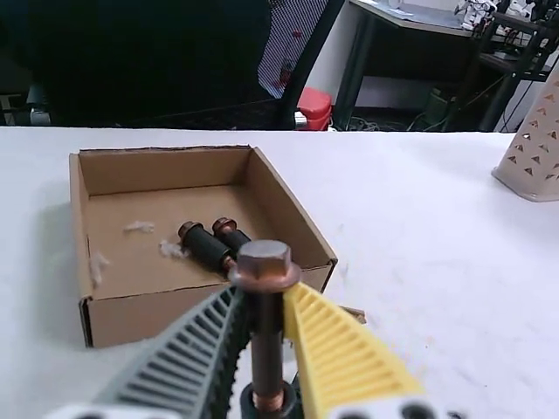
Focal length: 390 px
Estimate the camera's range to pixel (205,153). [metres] 0.365 m.
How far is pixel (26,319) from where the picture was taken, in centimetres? 24.5 cm.
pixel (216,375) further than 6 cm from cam Yes.
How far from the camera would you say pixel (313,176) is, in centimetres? 42.9 cm.
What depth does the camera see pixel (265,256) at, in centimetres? 11.5 cm.
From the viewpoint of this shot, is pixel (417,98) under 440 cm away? Yes.
